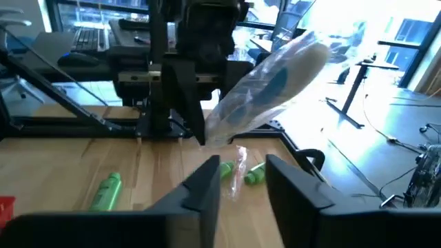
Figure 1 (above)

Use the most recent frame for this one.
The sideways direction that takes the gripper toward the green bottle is left.
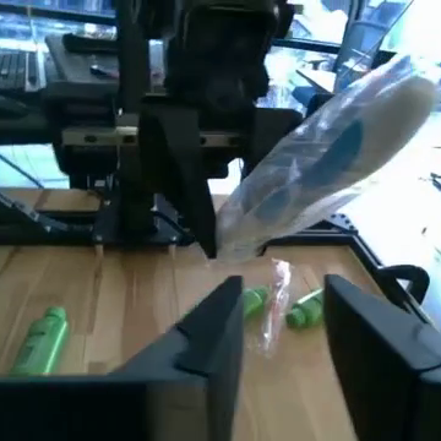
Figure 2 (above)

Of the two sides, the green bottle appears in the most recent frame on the left.
